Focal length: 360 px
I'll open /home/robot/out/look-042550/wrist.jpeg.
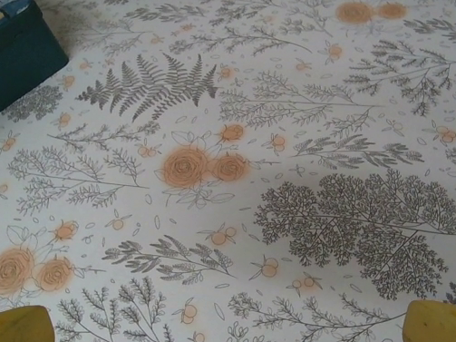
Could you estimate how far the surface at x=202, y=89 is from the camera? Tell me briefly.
Roughly 14.8 inches from the viewpoint.
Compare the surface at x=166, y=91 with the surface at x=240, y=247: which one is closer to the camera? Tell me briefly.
The surface at x=240, y=247 is nearer.
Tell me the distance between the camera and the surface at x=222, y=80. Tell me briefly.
Around 14.9 inches.
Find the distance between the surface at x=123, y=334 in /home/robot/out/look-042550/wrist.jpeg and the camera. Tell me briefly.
About 10.0 inches.
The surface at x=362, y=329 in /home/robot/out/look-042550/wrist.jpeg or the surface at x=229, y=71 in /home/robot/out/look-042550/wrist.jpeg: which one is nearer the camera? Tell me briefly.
Closer: the surface at x=362, y=329 in /home/robot/out/look-042550/wrist.jpeg
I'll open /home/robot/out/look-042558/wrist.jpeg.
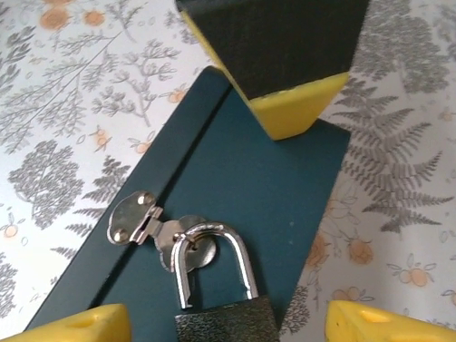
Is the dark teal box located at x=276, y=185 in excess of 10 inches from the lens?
nope
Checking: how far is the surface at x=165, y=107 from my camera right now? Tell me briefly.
Depth: 12.3 inches.
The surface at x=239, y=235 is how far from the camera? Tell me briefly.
It's roughly 5.2 inches from the lens.
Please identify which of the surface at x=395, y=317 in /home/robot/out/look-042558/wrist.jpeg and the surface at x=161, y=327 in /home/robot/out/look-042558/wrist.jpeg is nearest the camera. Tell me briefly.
The surface at x=395, y=317 in /home/robot/out/look-042558/wrist.jpeg, it seems.
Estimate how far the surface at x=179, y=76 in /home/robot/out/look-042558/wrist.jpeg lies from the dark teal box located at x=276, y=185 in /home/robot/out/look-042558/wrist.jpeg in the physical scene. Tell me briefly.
About 8.6 inches.
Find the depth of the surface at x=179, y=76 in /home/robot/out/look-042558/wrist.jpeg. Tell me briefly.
13.0 inches.
